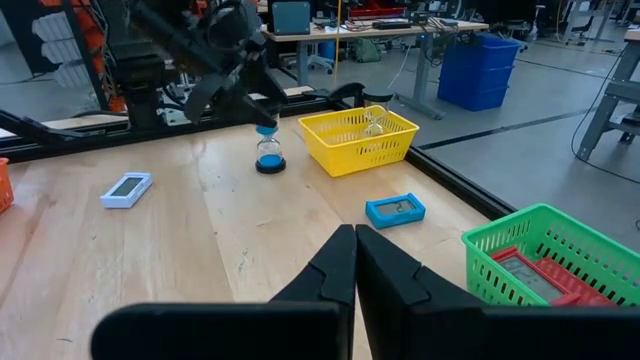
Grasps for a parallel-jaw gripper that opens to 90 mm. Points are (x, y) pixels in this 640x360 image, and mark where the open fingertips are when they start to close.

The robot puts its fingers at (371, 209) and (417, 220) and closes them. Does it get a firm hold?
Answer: No

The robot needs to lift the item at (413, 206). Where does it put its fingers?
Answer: [[381, 197], [420, 233]]

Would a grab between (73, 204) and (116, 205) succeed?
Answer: No

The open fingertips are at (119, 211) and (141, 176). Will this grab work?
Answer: Yes

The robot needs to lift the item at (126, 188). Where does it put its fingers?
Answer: [[96, 206], [149, 195]]

